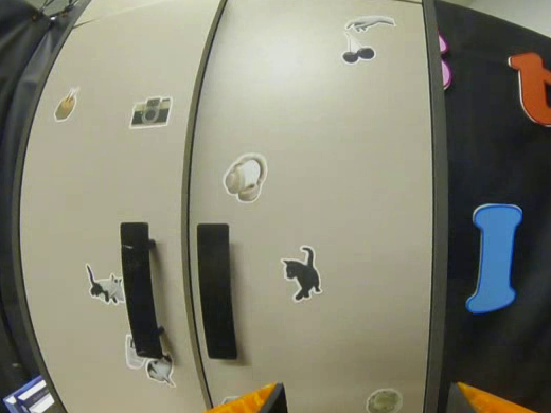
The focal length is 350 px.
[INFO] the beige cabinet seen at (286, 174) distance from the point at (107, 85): 26.8 centimetres
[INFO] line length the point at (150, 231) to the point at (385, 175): 24.6 centimetres
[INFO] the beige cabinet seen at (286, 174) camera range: 33.2 centimetres
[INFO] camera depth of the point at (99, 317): 33.8 centimetres
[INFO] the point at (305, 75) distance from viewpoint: 34.2 centimetres
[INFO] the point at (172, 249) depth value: 33.0 centimetres
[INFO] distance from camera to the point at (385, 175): 32.2 centimetres
